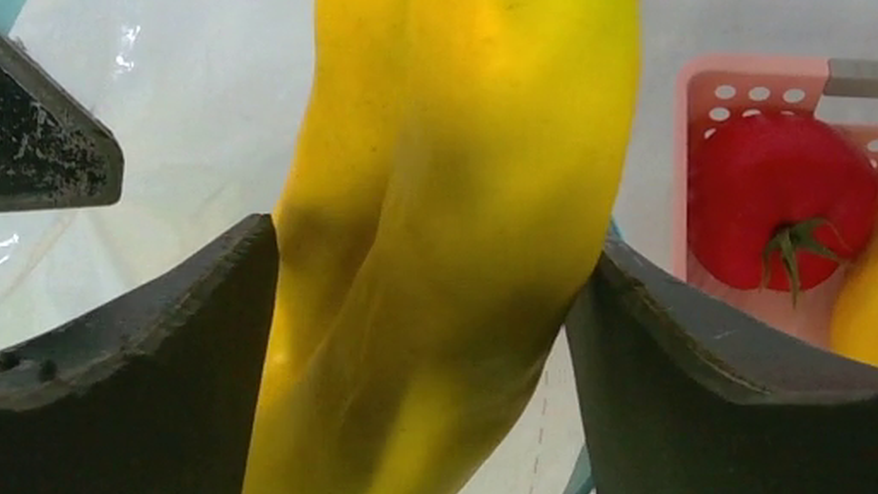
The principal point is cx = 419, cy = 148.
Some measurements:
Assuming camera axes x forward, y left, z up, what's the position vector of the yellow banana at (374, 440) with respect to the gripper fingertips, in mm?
(-22, 7, -34)
